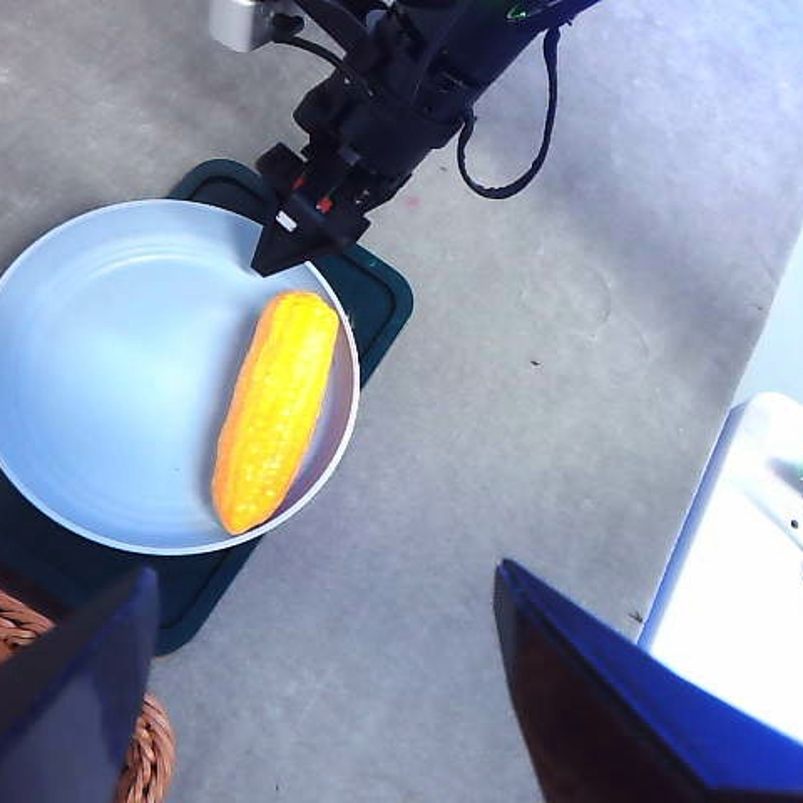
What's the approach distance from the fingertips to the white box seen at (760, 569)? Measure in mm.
around 301 mm
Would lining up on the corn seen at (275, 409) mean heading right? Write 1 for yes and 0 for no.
0
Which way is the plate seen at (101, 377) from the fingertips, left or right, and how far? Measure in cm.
left 12.9 cm
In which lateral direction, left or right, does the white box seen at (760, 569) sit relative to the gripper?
right
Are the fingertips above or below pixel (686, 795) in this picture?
above
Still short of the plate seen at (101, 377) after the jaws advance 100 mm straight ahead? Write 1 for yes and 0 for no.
1
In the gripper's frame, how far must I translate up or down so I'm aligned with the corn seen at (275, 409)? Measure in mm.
down 72 mm
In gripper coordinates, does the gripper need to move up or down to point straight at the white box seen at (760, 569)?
down
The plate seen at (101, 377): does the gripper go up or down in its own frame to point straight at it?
down
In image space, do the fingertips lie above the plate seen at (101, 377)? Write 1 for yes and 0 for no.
0
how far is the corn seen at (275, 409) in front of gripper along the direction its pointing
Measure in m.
around 0.267 m
